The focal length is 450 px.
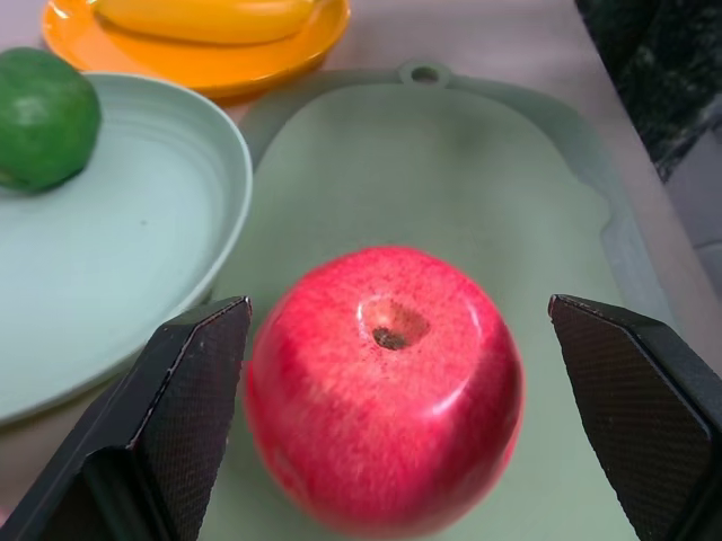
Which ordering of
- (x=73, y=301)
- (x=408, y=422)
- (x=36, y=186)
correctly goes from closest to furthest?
(x=408, y=422), (x=73, y=301), (x=36, y=186)

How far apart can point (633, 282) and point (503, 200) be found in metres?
0.069

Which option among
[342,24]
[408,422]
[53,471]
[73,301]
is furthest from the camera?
[342,24]

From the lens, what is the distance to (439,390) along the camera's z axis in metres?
0.091

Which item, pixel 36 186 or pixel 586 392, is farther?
pixel 36 186

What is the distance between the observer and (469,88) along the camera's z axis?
0.910 ft

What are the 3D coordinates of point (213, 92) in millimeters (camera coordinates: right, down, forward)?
(-84, -101, 250)

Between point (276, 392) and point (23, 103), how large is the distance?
0.179 meters

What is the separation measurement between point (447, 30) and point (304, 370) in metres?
0.312

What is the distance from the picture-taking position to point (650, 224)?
0.721ft

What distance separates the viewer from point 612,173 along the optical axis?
0.239 m

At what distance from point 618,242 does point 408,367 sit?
0.164m

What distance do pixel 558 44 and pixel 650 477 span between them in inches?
13.26

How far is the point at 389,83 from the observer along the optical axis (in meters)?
0.277

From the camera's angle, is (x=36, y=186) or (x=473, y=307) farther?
(x=36, y=186)

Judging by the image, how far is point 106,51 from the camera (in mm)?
279

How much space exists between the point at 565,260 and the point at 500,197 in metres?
0.045

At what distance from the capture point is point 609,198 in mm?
227

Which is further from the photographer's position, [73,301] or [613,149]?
[613,149]

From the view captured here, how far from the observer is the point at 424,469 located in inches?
3.39

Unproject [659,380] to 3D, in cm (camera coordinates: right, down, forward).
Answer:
(4.4, 1.6, 6.6)

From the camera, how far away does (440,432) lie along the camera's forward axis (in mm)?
87

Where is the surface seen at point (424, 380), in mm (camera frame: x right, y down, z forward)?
(13, 23, 92)
